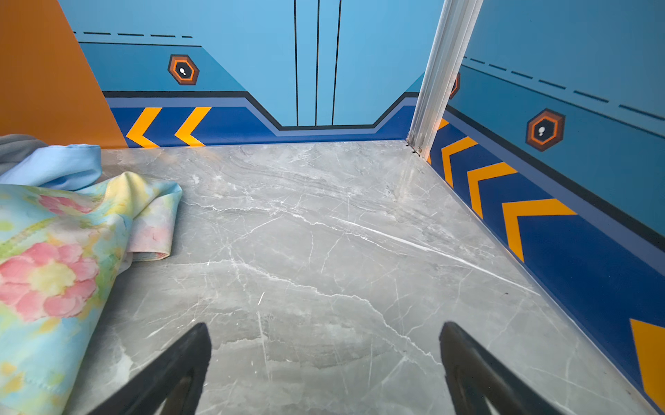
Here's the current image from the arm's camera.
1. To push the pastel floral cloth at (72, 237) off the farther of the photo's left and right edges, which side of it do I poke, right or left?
left
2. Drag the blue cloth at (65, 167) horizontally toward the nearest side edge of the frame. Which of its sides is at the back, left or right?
right
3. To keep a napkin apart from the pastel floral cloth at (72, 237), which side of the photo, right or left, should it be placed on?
right
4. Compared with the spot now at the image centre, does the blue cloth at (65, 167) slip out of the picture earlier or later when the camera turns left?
later
